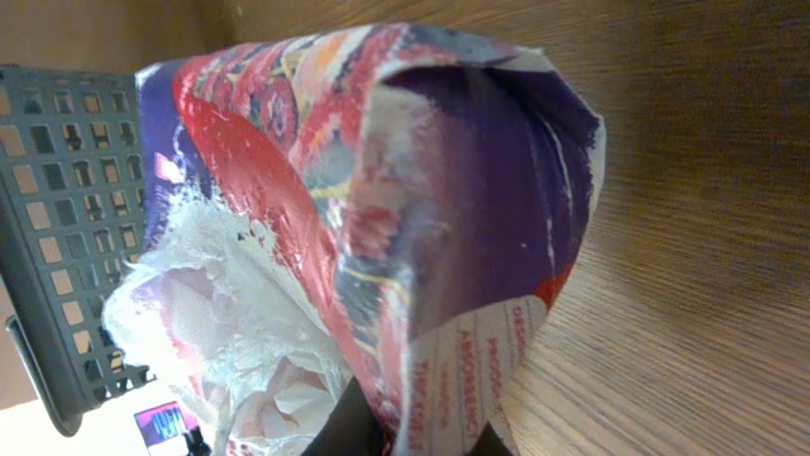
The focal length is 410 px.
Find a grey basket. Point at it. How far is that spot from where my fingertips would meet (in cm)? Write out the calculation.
Where the fingertips would meet: at (400, 377), depth: about 9.5 cm
Grey basket: at (71, 172), depth: about 40.8 cm
Ahead = object depth - fingertip depth = 40.8 - 9.5 = 31.3 cm
Right of the fingertips: about -33.0 cm
Down from the fingertips: about -8.8 cm
Distance = sqrt(ahead^2 + right^2 + down^2) = sqrt(31.3^2 + (-33.0)^2 + (-8.8)^2) = 46.3 cm
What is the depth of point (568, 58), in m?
0.132
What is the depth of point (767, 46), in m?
0.090
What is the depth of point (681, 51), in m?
0.104
